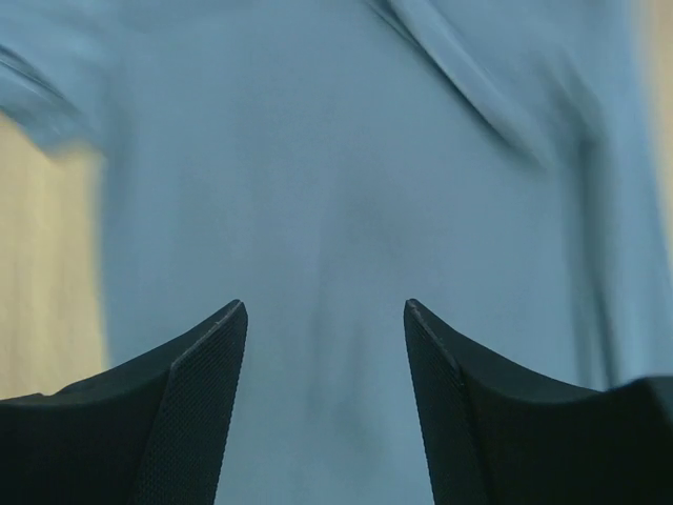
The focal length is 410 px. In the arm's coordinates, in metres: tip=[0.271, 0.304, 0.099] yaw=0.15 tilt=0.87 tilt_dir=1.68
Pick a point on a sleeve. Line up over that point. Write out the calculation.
Sleeve: at (57, 55)
Going straight down, the gripper lands at: (321, 289)
Gap right in the image ≈ -0.147 m
Gap up in the image ≈ 0.133 m
Image right, in the arm's axes = (cos(yaw), sin(yaw)) = (cos(0.15), sin(0.15)) = (0.989, 0.149)
Image up, in the arm's axes = (-sin(yaw), cos(yaw)) = (-0.149, 0.989)
Move = gap right × image right + gap up × image up = -0.147 × (0.989, 0.149) + 0.133 × (-0.149, 0.989) = (-0.165, 0.110) m
Target = tip + move = (0.271, 0.304) + (-0.165, 0.110) = (0.106, 0.414) m
Distance to move = √((-0.165)² + 0.110²) = 0.198 m
Lined up before moving (within 0.02 m)? 0.198 ≥ 0.02, so no
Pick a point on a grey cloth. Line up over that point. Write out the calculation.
Grey cloth: at (326, 162)
Going straight down, the gripper lands at: (321, 289)
Gap right in the image ≈ 0.004 m
Gap up in the image ≈ 0.072 m
Image right, in the arm's axes = (cos(yaw), sin(yaw)) = (cos(0.15), sin(0.15)) = (0.989, 0.149)
Image up, in the arm's axes = (-sin(yaw), cos(yaw)) = (-0.149, 0.989)
Move = gap right × image right + gap up × image up = 0.004 × (0.989, 0.149) + 0.072 × (-0.149, 0.989) = (-0.007, 0.072) m
Target = tip + move = (0.271, 0.304) + (-0.007, 0.072) = (0.264, 0.376) m
Distance to move = √((-0.007)² + 0.072²) = 0.072 m
Lined up before moving (within 0.02 m)? 0.072 ≥ 0.02, so no
